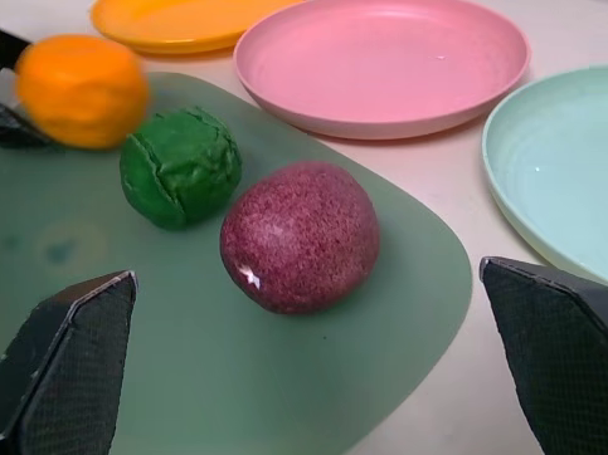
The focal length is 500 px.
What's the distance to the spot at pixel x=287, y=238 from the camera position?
The spot at pixel x=287, y=238 sits about 17.8cm away.
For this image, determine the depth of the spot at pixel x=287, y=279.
Its depth is about 17.9cm.
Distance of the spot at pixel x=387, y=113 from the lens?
About 31.9cm from the camera.
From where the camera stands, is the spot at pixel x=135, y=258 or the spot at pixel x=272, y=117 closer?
The nearer one is the spot at pixel x=135, y=258.
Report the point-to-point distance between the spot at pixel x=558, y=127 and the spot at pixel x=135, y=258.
Approximately 24.4cm.
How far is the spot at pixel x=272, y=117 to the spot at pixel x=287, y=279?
approx 17.4cm
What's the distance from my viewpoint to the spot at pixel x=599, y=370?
Close to 7.0cm.
